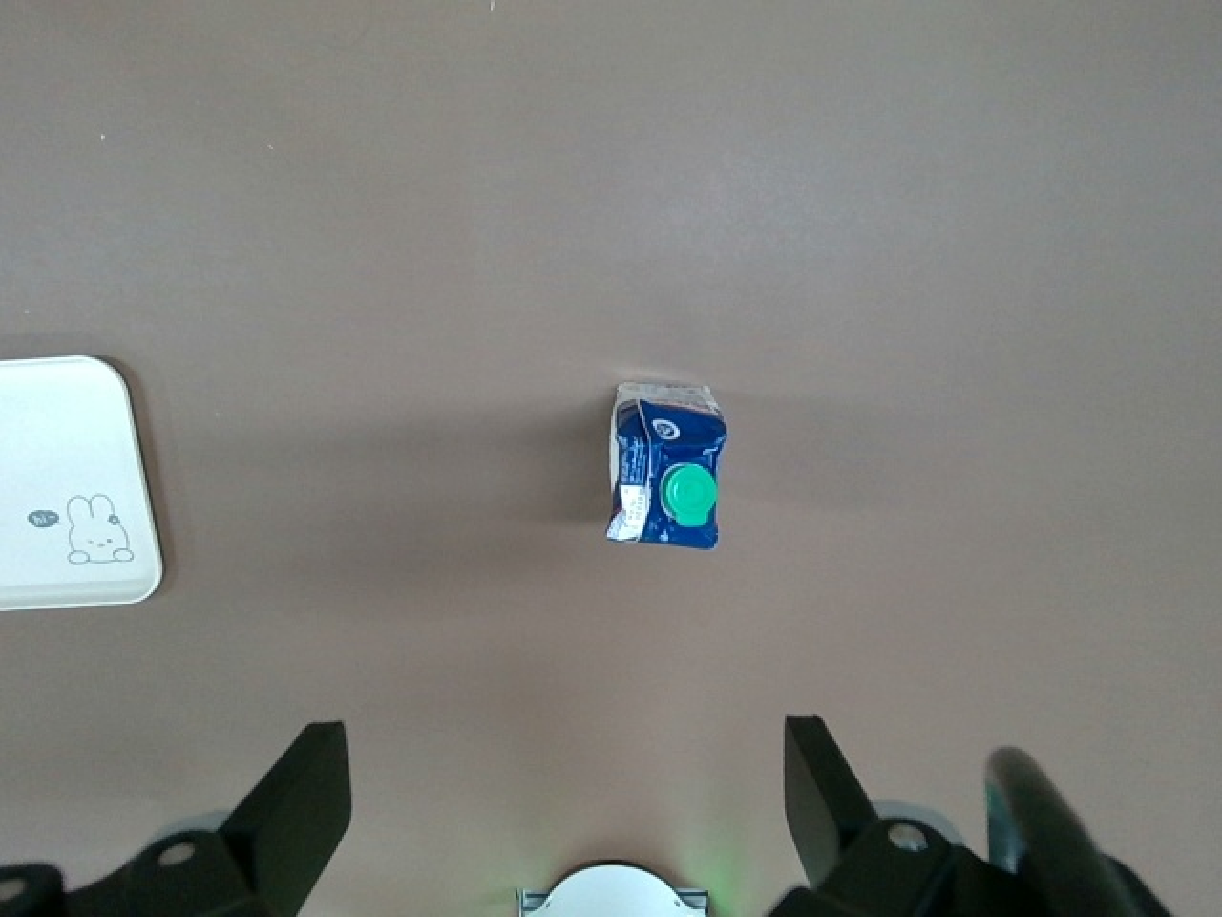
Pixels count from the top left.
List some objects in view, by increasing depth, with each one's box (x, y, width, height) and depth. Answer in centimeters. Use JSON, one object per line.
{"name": "blue milk carton", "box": [607, 382, 119, 168], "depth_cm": 43.1}
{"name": "white plastic tray", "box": [0, 357, 162, 254], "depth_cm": 64.2}

